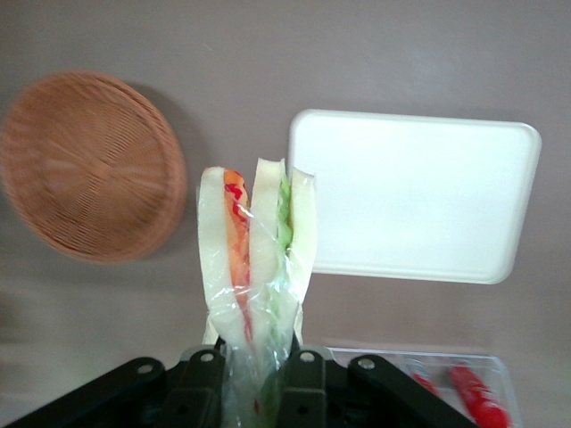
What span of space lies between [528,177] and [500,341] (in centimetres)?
29.4

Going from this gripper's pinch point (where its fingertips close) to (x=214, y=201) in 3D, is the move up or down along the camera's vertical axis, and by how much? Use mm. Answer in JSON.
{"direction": "up", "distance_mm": 60}

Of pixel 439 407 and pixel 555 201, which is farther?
pixel 555 201

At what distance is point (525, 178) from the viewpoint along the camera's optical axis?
1.788 feet

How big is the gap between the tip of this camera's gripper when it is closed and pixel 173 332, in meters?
0.550

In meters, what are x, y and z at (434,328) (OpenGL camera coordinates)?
(0.264, -0.198, -0.619)

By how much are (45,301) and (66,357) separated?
4.76 inches

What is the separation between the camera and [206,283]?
14.7 cm

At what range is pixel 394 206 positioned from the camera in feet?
1.861

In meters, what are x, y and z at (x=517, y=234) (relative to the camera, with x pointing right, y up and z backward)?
(0.380, -0.025, -0.568)

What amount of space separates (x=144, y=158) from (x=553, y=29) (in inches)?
24.93

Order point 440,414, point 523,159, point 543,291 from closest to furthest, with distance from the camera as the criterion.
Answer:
point 440,414
point 523,159
point 543,291

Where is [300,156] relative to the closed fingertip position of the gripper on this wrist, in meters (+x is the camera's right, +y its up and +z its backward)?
(0.032, 0.151, -0.388)

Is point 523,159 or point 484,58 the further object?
point 523,159

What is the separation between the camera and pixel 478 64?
0.507 m

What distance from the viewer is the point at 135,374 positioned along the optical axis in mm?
107

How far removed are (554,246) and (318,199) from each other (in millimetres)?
400

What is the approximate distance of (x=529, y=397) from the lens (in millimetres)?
641

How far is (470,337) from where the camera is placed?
0.619 metres

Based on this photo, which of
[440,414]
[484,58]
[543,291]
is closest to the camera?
[440,414]

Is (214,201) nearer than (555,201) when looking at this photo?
Yes

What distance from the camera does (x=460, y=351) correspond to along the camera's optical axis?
62.7 centimetres

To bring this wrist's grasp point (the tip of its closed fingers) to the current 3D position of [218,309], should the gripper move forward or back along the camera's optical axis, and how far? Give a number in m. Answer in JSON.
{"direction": "back", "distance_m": 0.023}

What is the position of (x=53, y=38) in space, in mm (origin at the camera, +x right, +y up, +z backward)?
(-360, 276, -528)

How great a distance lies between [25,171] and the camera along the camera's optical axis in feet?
1.812

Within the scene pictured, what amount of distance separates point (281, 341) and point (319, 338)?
0.535m

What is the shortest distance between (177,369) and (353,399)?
5.7cm
